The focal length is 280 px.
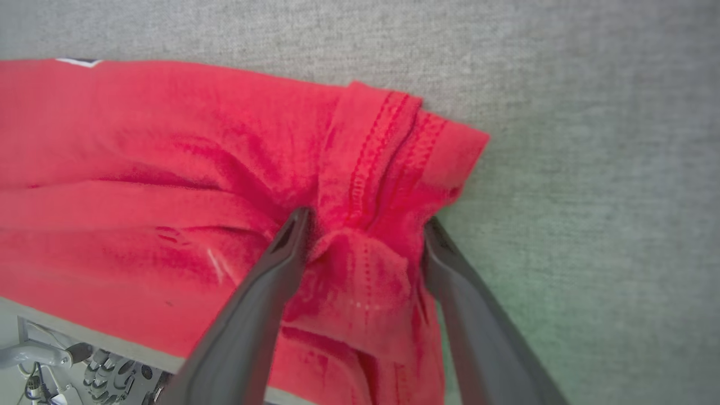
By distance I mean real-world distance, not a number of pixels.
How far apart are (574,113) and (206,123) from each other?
119 millimetres

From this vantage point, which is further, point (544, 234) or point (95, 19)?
point (95, 19)

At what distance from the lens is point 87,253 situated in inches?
5.01

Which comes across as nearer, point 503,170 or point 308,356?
point 503,170

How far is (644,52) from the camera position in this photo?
0.228ft

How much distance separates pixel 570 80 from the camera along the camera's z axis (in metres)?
0.07

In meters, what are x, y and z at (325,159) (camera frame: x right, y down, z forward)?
(-0.011, -0.013, 0.089)

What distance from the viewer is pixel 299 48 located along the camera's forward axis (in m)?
0.09

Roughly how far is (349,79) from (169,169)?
0.257 feet

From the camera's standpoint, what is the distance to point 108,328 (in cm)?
14.5

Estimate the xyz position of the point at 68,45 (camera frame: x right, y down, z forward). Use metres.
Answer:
(-0.140, -0.074, 0.124)

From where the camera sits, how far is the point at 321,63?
0.09m

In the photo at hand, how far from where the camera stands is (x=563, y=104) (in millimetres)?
76

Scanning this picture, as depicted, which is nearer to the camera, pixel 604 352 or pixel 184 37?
pixel 604 352

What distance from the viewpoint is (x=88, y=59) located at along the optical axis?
0.12 m

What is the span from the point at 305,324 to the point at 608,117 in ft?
0.38

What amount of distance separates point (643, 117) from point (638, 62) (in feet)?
0.05

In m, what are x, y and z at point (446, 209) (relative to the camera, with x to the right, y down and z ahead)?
(0.028, 0.003, 0.090)

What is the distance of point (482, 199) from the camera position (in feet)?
0.28

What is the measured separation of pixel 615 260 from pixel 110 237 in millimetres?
195

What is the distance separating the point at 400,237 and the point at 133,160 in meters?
0.11
